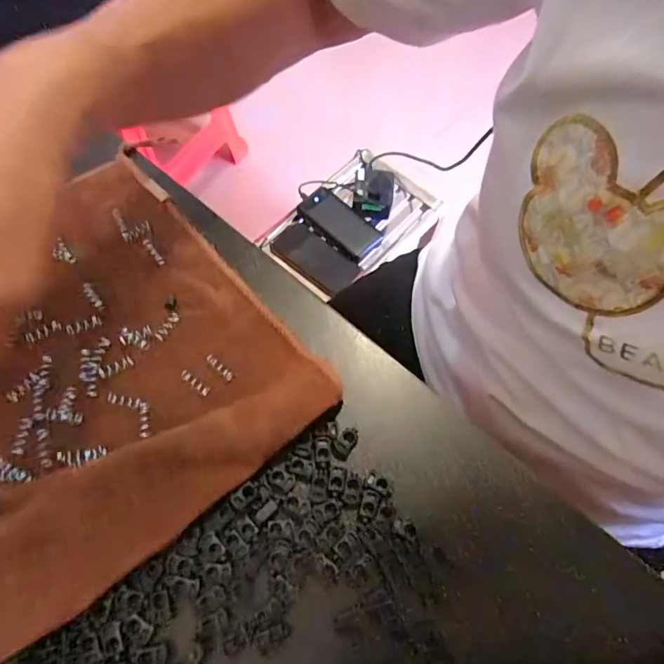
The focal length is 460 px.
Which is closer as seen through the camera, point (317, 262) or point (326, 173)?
point (317, 262)

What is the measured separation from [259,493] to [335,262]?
597 mm

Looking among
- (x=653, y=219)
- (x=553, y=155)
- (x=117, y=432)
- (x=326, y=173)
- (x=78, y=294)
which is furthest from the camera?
(x=326, y=173)

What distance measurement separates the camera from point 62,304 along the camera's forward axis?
27.4 cm

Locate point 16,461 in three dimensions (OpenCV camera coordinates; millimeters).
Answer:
(-164, 67, 240)

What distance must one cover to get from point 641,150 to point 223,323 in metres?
0.22

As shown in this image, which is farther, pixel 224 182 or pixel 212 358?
pixel 224 182

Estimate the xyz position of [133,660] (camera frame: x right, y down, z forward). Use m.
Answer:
(-0.089, 0.148, 0.207)

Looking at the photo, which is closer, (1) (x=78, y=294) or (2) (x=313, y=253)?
(1) (x=78, y=294)

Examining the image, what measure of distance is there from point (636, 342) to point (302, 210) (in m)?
0.66

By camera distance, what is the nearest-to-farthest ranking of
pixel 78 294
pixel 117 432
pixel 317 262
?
pixel 117 432 < pixel 78 294 < pixel 317 262

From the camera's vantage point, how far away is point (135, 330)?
27.1 centimetres

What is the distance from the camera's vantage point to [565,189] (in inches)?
8.48

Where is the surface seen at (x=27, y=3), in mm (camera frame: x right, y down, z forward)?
(-474, -512, 716)

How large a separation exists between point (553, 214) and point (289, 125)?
0.70 metres

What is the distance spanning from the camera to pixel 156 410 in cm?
25.4

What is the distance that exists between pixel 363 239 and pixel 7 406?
0.65 m

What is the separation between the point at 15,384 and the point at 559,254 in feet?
0.98

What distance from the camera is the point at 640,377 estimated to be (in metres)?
0.23

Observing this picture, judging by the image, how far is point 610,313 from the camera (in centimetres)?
23.4

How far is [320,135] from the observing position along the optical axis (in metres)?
0.86

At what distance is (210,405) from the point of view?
0.26 metres

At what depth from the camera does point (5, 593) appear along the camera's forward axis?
0.21 m
